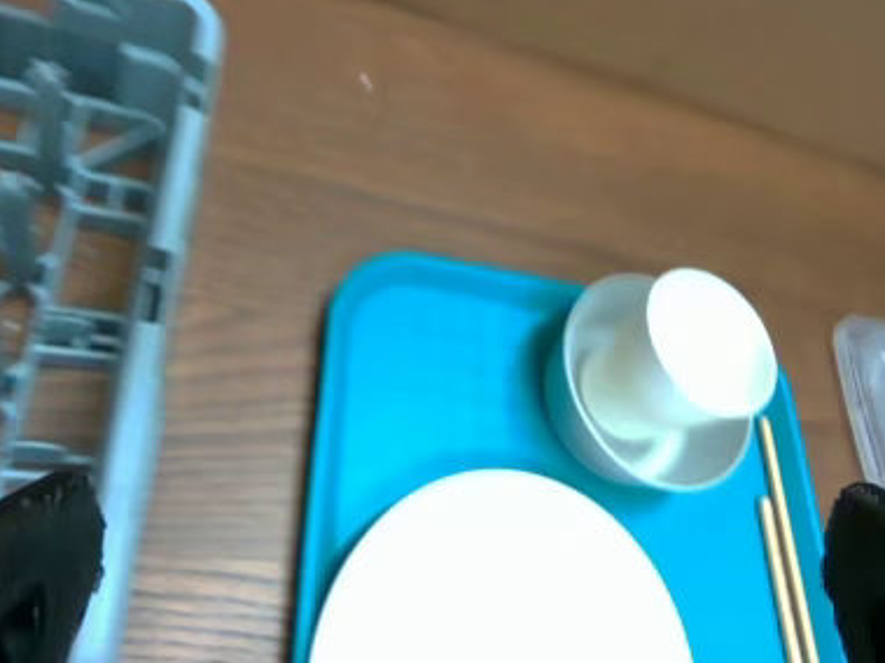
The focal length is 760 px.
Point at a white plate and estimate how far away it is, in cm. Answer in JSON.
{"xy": [498, 570], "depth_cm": 36.3}
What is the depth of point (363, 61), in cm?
50.2
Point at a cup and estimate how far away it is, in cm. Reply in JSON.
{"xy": [680, 372], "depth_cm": 36.0}
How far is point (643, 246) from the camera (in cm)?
52.3
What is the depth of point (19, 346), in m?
0.33
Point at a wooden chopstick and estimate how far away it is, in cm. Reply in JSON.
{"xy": [769, 442], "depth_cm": 47.3}
